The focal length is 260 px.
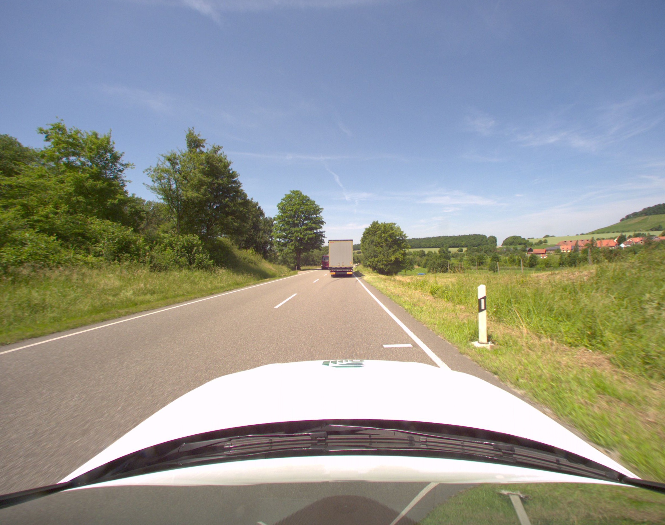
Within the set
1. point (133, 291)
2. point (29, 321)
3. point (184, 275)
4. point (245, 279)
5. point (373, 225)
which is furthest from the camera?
point (373, 225)

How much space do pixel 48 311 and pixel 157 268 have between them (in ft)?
32.4

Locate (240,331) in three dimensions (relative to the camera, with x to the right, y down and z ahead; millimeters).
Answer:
(-2099, 1552, 5944)

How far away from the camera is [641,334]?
3.66 metres

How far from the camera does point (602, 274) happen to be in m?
6.23

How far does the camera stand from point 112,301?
10118mm

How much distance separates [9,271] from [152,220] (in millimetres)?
49237

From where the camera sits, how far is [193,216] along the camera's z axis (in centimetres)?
2507

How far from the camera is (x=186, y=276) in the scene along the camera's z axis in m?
18.4

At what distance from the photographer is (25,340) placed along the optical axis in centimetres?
560

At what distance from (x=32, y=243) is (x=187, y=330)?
38.6 feet

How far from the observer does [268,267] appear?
37.7 meters

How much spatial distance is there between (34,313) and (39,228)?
1015cm

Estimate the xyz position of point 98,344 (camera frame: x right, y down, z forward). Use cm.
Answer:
(-454, 156, 516)

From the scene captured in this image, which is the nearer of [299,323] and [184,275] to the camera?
[299,323]

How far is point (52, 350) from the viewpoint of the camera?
4.87 meters

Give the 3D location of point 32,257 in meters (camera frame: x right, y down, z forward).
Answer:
(-12.27, -0.22, 10.96)

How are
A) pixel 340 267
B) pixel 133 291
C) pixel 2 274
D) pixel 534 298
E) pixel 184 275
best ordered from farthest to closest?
pixel 340 267
pixel 184 275
pixel 133 291
pixel 2 274
pixel 534 298

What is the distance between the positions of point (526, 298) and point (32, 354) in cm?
1006

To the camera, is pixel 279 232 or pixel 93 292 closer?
pixel 93 292

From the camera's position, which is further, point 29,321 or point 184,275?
point 184,275

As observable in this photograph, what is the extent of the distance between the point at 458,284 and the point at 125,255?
18432 millimetres

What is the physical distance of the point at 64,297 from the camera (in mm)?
9270
